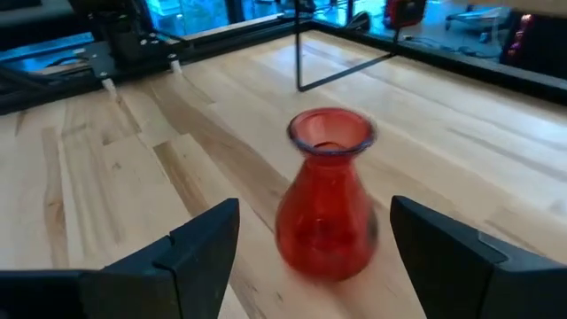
How far is the red vase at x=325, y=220 from the end of the gripper fingers?
48 millimeters
